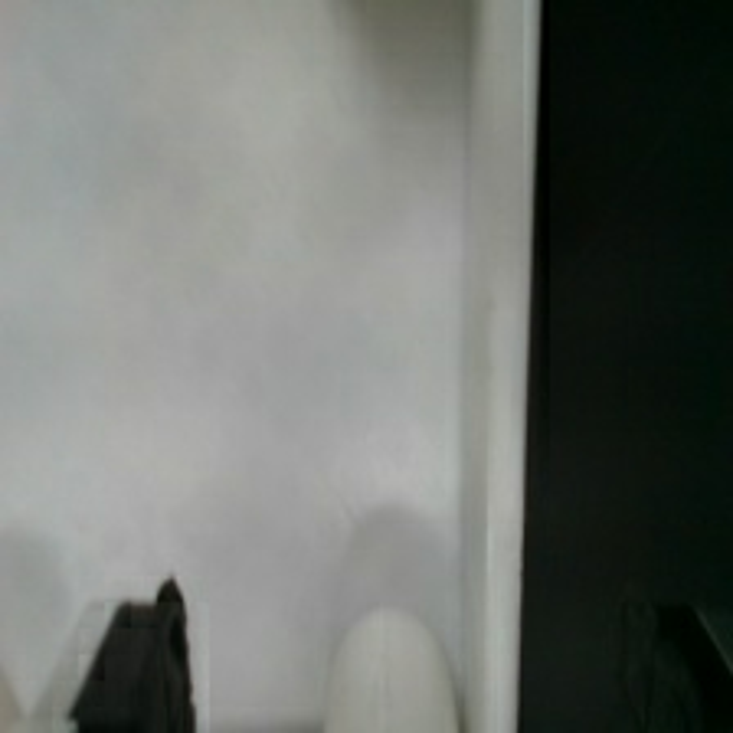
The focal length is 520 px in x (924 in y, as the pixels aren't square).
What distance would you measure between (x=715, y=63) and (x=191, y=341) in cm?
11.8

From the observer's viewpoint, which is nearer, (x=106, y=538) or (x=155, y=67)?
(x=155, y=67)

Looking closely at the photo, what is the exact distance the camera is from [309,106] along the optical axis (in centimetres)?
10.8

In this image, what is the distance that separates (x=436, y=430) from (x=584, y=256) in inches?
1.57

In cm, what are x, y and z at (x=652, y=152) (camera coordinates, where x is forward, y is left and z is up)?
(11.2, -6.1, 2.5)

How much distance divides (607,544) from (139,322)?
0.117 m

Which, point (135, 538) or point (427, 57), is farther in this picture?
point (135, 538)

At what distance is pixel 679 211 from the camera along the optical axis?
0.115m

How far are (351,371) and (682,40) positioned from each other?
8.0cm

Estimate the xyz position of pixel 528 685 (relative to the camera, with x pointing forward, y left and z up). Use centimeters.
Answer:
(14.0, -4.2, -4.9)

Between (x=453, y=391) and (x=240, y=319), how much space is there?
0.050m

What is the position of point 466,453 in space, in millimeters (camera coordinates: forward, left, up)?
(123, -22, -12)

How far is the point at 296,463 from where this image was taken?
0.124 metres

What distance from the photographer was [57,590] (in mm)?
130

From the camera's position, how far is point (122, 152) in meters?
0.110

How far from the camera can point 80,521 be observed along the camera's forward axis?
0.127 metres

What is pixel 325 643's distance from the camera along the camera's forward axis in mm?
133

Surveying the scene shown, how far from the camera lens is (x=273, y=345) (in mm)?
118

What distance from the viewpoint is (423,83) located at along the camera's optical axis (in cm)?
10.7

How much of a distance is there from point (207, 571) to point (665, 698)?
0.100 m
